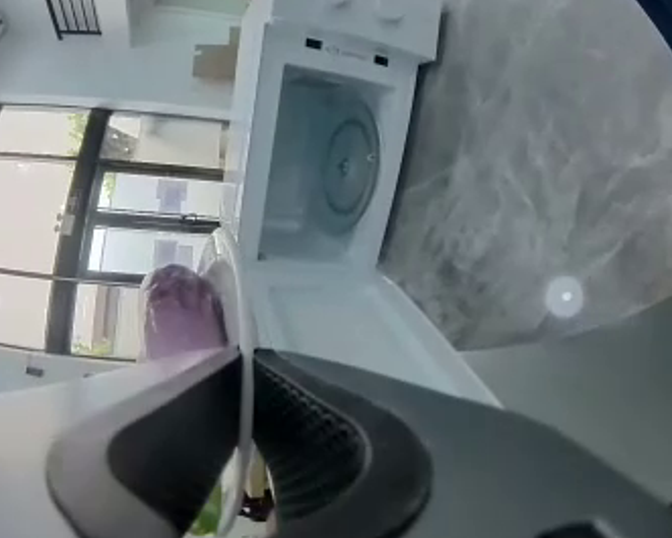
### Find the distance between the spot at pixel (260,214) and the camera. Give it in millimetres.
401mm.

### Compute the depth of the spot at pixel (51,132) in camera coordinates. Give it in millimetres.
2734mm.

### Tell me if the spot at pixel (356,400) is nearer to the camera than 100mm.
Yes.

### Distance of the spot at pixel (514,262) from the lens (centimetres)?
32.8cm.

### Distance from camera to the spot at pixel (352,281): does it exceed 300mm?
Yes.

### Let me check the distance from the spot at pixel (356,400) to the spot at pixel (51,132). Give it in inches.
196.1in.

